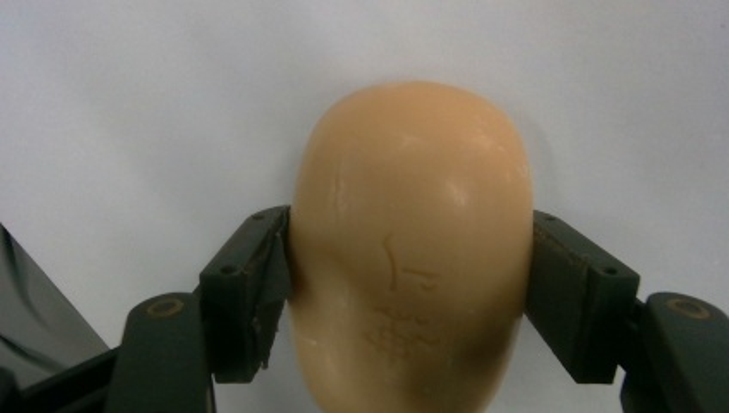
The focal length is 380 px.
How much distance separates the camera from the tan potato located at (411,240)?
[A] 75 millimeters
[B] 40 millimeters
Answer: A
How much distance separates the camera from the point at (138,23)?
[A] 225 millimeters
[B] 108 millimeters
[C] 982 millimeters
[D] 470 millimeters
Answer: B
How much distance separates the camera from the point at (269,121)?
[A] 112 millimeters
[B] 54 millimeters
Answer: A
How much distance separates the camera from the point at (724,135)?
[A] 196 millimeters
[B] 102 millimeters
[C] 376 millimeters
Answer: B
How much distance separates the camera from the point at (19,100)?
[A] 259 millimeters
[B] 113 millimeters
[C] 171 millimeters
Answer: B
